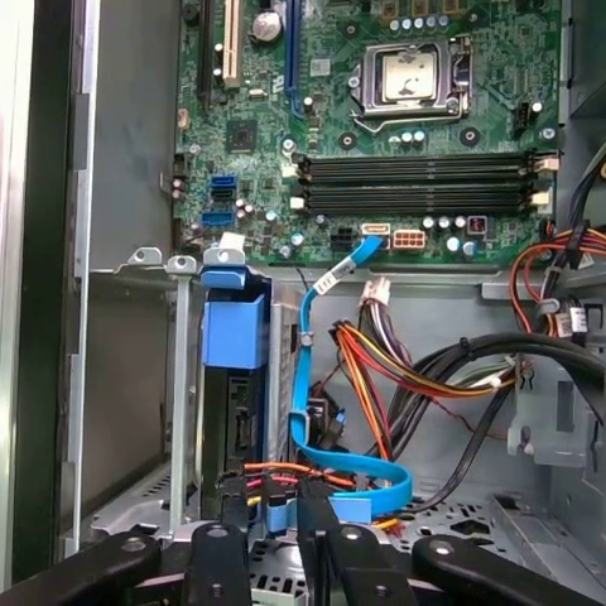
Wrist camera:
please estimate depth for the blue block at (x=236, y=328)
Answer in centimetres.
20.2 cm
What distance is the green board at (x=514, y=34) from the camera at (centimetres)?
30.8 cm
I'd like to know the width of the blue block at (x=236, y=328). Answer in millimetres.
26 mm
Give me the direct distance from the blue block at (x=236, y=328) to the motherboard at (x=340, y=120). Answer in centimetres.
20.0 cm
